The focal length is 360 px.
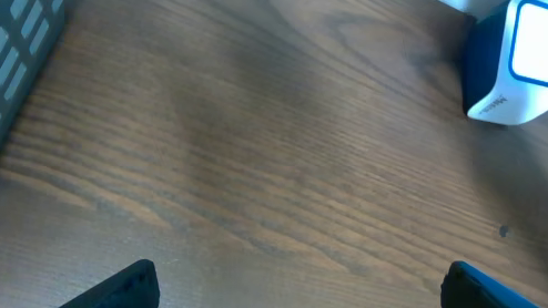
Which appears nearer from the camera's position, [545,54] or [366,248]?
[366,248]

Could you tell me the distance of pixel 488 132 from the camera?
412 millimetres

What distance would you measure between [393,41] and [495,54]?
109 millimetres

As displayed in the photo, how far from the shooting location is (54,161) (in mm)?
292

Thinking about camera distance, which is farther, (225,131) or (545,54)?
(545,54)

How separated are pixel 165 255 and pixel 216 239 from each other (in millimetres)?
42

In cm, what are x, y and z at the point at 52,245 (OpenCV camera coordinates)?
(-16.4, 6.8, 27.7)

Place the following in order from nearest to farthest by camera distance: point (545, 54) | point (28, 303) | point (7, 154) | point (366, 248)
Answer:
point (28, 303) → point (7, 154) → point (366, 248) → point (545, 54)

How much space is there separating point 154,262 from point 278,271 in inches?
4.03

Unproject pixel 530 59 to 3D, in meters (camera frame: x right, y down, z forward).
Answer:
(0.270, -0.100, 0.359)

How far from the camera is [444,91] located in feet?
1.35

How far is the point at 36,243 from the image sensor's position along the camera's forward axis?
0.28 m

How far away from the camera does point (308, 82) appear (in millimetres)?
368

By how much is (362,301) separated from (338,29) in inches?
11.13

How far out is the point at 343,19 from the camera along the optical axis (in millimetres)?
399

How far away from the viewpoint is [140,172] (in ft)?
1.00

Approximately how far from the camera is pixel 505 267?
1.216ft

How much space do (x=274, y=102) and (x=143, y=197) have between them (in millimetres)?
147

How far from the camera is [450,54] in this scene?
1.404ft

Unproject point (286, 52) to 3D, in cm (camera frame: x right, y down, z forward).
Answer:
(1.4, -10.4, 37.0)

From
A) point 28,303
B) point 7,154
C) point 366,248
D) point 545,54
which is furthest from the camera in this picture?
point 545,54

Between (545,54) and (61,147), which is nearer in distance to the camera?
(61,147)

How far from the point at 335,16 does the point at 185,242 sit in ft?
0.93
